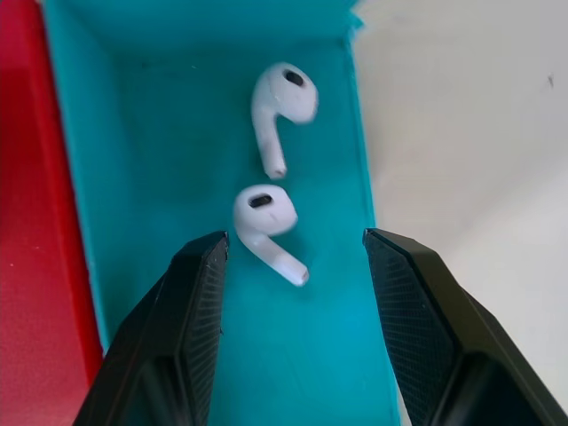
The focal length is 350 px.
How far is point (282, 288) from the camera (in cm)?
12.4
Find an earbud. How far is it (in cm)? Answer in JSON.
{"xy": [264, 212], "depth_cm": 11.2}
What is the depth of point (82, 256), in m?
0.089
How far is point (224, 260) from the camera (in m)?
0.102
